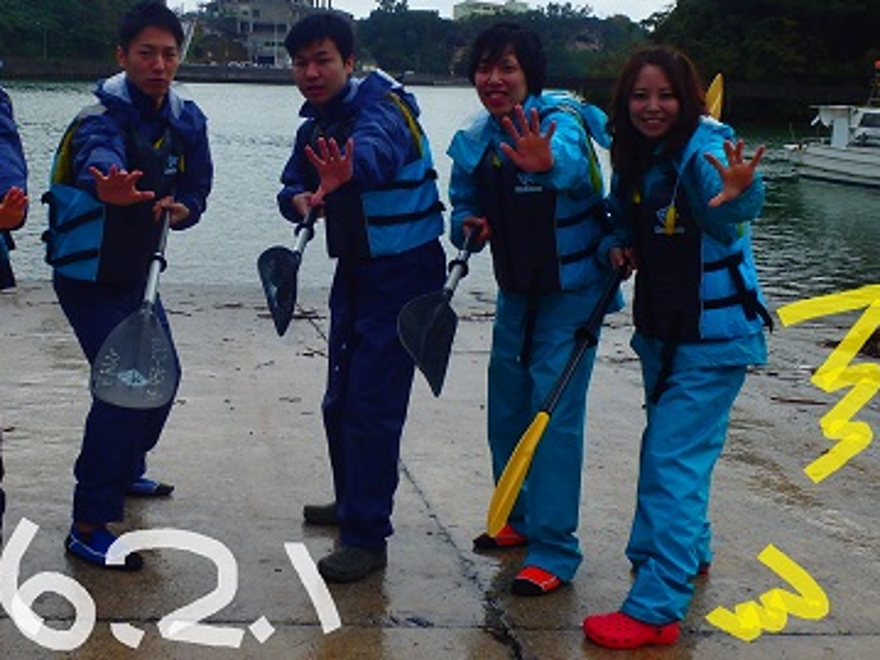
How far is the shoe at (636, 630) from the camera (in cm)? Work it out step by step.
Edge pixels: (582, 630), (680, 630)
Actual span across the line of sight ≈ 25.9 cm
Span in pixels = 680 - 582 = 98 px
Focal length ≈ 1200 px
Distance = focal length · actual span / span in pixels = 1200 · 25.9 / 98 = 317.1 cm
